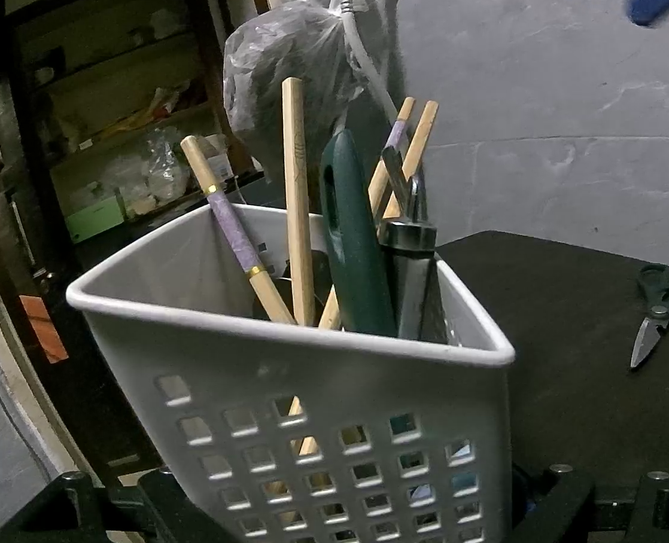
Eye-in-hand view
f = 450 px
Prompt: Work out how far the dark table at <630, 406> is from the camera's viewpoint.
Response: The camera depth at the dark table at <630, 406> is 22.6 centimeters.

Prompt: Find the white perforated basket. Give the pixel, then the depth in cm.
Response: <337, 406>, 7.9 centimeters

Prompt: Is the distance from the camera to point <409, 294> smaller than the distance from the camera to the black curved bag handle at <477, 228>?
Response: I can't spot any black curved bag handle.

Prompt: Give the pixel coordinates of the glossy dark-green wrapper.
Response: I can't see the glossy dark-green wrapper here.

Prompt: If I'm looking through this camera, how far away is the metal utensil at <410, 240>?
Response: The metal utensil at <410, 240> is at a depth of 13.5 centimeters.

